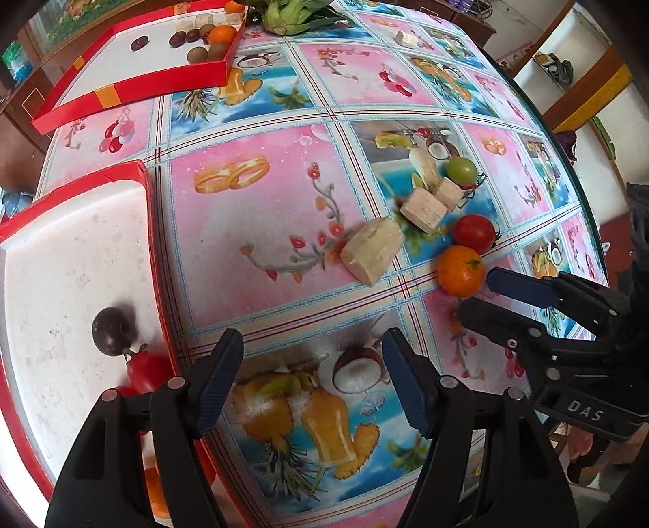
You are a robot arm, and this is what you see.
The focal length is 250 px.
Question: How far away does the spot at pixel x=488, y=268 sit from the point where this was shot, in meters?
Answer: approx. 0.171 meters

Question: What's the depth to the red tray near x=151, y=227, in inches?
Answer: approx. 4.6 inches

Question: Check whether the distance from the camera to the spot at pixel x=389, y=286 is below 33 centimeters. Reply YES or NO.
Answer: YES

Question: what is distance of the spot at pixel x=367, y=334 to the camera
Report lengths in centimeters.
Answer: approx. 14.7 centimeters

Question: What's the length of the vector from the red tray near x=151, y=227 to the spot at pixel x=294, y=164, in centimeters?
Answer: approx. 10.4 centimeters

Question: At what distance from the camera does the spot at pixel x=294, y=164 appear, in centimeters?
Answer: approx. 16.6 centimeters

